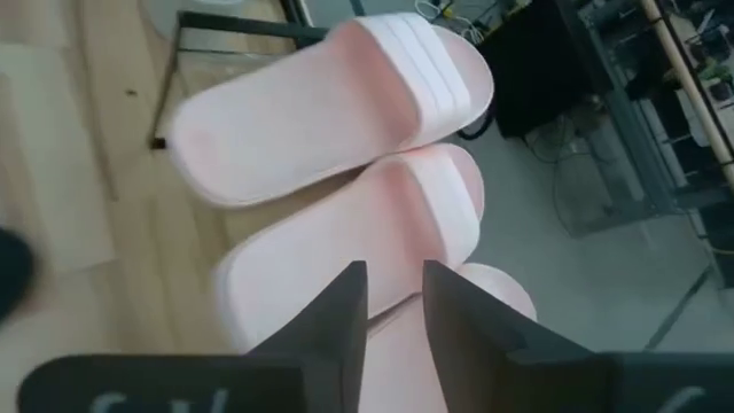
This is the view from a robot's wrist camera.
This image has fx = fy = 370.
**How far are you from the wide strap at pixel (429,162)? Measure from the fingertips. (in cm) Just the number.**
16.7

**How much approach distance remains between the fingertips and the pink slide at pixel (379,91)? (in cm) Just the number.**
19.5

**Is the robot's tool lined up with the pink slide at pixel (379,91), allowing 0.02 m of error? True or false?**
false

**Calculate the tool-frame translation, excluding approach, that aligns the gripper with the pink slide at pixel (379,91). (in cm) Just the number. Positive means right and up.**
(0.1, 4.0)

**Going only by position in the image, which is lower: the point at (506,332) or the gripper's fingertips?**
the point at (506,332)

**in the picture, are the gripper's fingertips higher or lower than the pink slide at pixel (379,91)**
lower

